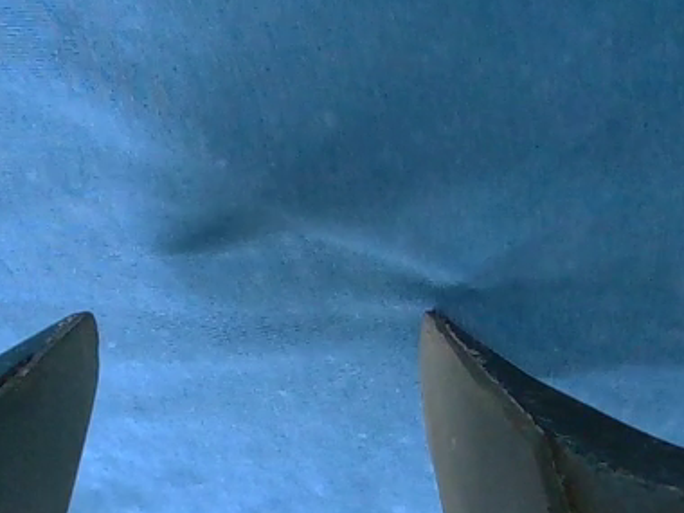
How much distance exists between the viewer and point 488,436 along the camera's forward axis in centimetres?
10.0

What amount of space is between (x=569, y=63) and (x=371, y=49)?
3.0 centimetres

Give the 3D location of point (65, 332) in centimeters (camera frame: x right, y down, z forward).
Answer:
(-5.1, 1.4, 12.6)

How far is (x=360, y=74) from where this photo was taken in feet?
0.388

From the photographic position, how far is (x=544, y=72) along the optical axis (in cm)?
11.0

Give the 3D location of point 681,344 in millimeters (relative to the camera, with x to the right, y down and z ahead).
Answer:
(62, 16, 136)

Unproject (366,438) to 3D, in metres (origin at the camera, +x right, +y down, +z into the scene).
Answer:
(0.006, 0.046, 0.181)

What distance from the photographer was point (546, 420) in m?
0.090

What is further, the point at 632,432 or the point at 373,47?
the point at 373,47

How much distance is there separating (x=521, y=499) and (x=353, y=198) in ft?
0.215

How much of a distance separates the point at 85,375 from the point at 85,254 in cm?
3.9

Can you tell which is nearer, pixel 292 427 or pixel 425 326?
pixel 425 326

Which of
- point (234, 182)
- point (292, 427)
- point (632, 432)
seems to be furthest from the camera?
point (292, 427)

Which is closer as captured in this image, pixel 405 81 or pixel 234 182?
pixel 405 81

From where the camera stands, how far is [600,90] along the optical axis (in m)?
0.110

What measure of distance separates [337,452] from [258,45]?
112 mm

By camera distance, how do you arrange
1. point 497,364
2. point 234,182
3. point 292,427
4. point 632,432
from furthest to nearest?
point 292,427
point 234,182
point 497,364
point 632,432

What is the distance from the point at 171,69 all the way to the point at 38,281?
80 mm

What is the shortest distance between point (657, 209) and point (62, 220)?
0.406 ft

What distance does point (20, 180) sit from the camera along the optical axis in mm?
156

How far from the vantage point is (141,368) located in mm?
188

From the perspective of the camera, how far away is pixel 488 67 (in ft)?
0.367

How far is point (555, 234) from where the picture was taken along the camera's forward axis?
0.128 meters
